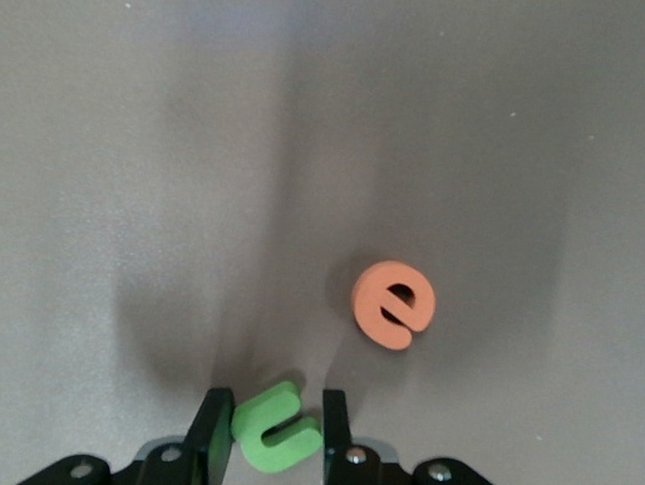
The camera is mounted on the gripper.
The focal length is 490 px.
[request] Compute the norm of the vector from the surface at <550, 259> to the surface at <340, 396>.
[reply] 8.3 cm or so.
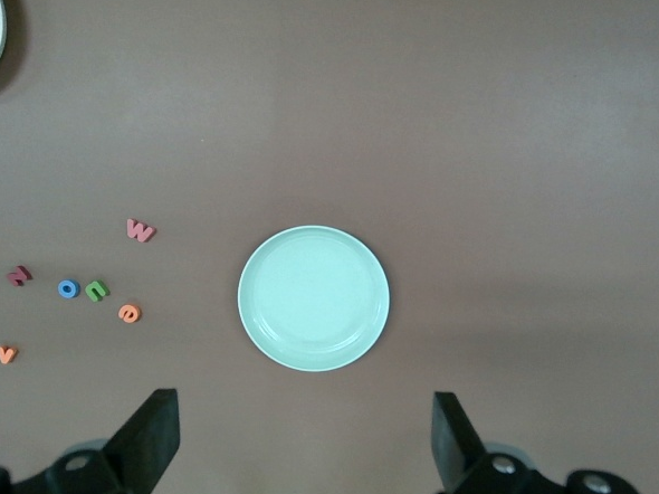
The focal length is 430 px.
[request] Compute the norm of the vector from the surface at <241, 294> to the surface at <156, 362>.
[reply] 17.2 cm or so.
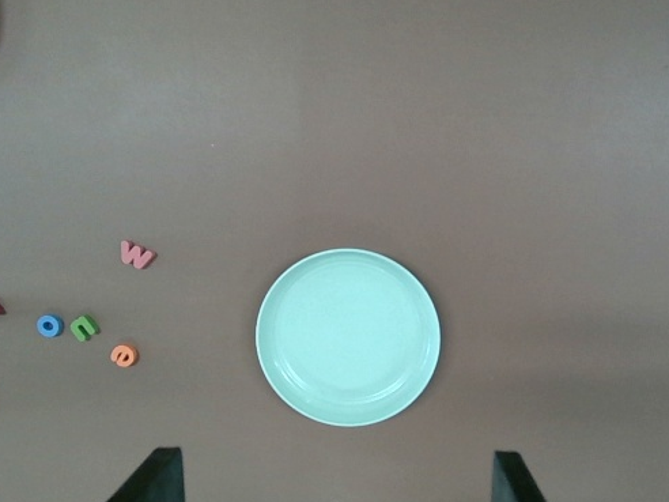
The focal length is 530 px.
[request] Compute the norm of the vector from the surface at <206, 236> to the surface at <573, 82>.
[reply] 42.1 cm or so.
